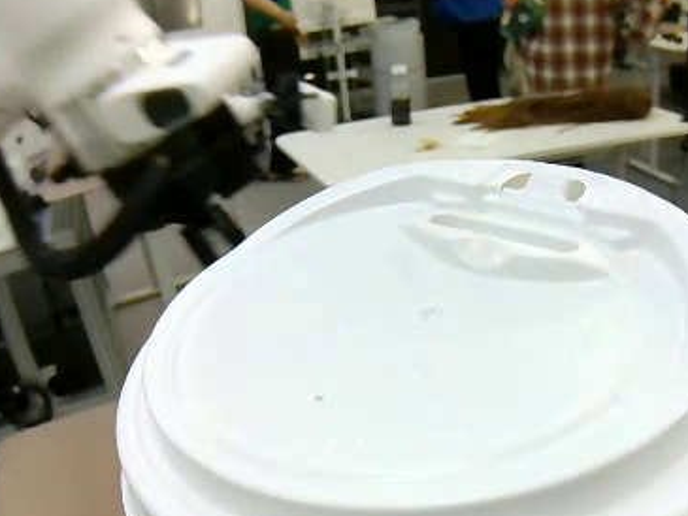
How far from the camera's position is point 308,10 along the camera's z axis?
4830 millimetres

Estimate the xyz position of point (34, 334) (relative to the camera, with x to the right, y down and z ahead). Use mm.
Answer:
(-1223, 265, 2524)

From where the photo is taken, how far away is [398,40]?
16.516 ft

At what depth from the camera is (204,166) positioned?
42.8 centimetres

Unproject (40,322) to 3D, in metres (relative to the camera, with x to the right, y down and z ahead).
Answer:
(-1.199, 0.223, 2.533)

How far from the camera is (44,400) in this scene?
7.314 ft

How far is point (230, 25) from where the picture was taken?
602.9 centimetres

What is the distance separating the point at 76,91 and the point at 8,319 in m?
1.941

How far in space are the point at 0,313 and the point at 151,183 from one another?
6.283 feet

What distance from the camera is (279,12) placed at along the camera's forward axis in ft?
13.346

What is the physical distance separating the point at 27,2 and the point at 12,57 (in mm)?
32

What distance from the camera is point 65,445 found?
851 millimetres

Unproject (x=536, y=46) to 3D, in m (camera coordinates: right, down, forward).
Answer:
(0.689, -0.803, 2.415)

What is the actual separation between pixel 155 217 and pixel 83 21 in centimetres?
12.9

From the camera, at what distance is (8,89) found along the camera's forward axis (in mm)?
344

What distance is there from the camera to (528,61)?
2483 millimetres
